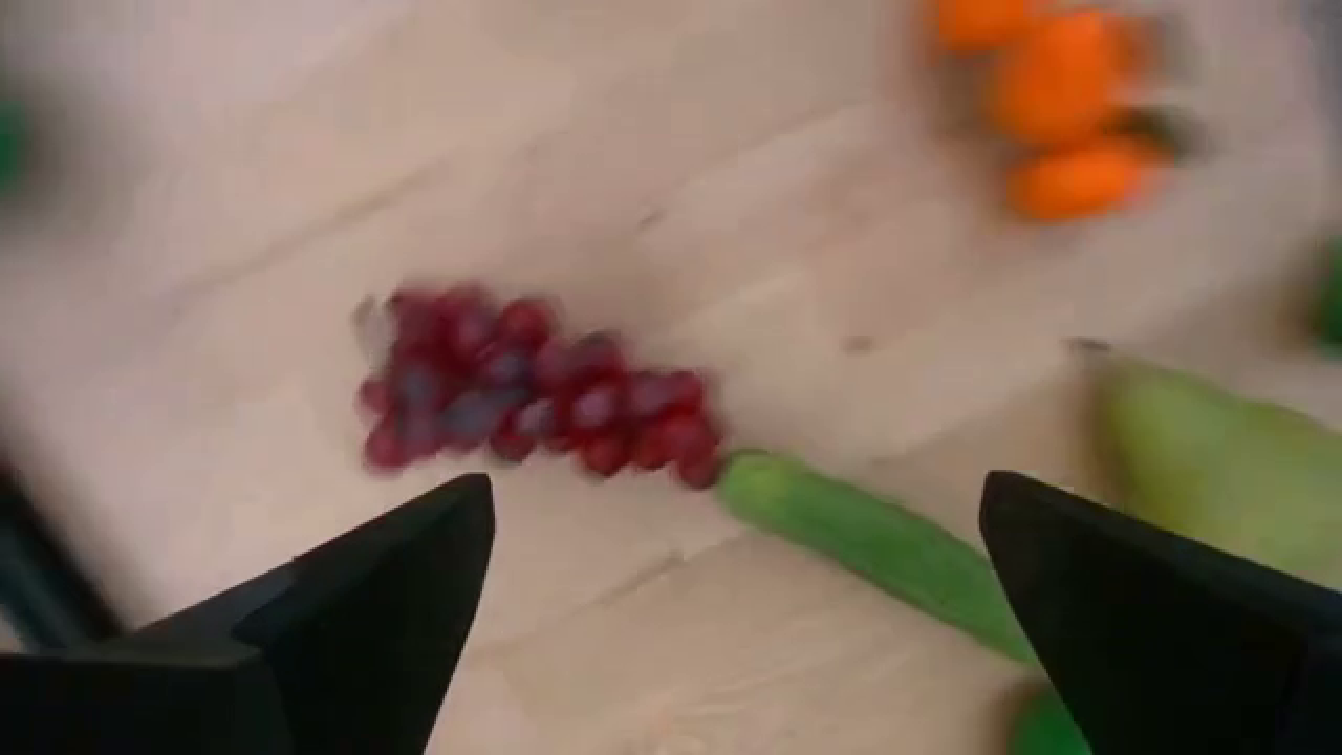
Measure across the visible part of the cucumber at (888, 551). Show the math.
Real span ≈ 3.1 cm
Endpoints: (872, 582), (908, 513)
Span in the image = √((908 - 872)² + (582 - 513)²) = 78 px
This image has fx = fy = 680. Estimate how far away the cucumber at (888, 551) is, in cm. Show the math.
Distance from the camera = focal length · real span / span in the image = 680 · 3.1 / 78 = 27.0 cm
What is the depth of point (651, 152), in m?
0.259
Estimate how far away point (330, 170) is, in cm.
24.7
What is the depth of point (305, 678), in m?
0.062
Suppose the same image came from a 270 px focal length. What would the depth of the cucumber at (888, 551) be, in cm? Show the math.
Distance from the camera = focal length · real span / span in the image = 270 · 3.1 / 78 = 10.7 cm
